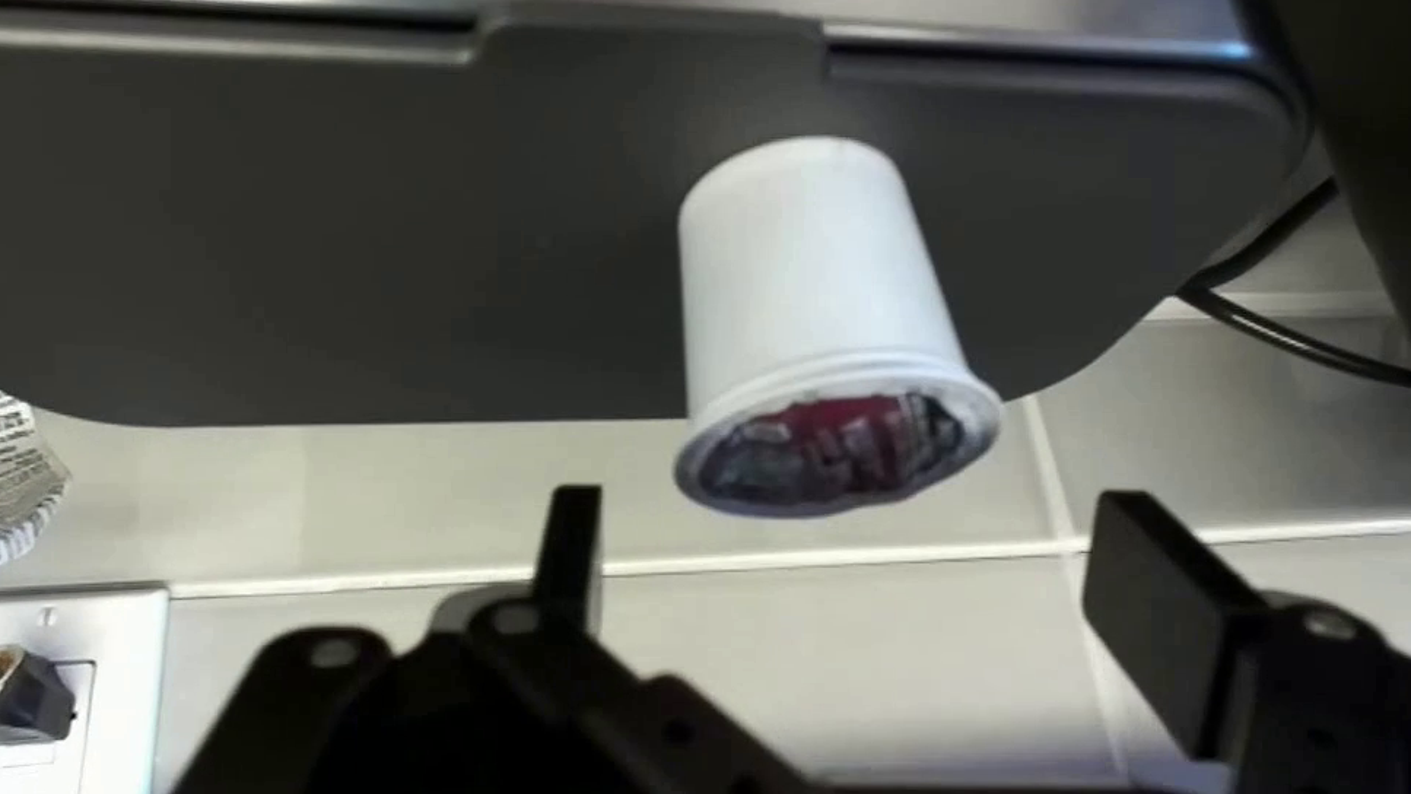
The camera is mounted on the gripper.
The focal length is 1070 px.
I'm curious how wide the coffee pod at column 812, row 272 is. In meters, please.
It measures about 0.039 meters.

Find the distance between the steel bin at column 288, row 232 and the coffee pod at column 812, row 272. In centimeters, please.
Somewhere around 8.2 centimeters.

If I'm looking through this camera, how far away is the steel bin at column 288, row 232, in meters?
Roughly 0.168 meters.

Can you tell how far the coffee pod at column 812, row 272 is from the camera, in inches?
Estimated at 5.8 inches.

